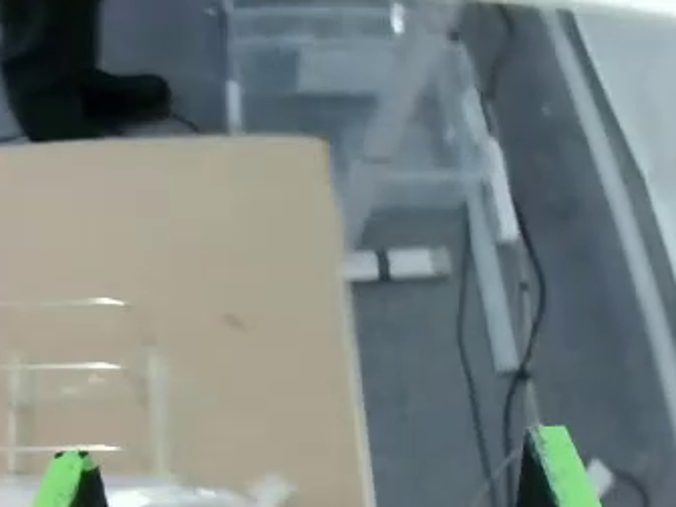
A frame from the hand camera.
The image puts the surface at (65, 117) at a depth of 119.3 cm.
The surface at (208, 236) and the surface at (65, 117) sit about 82.0 cm from each other.
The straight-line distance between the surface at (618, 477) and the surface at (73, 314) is 139.9 cm.
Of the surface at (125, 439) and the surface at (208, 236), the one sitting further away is the surface at (208, 236).
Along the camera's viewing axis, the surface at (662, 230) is 171.2 cm out.
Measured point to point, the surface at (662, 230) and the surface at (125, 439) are 160.8 cm apart.
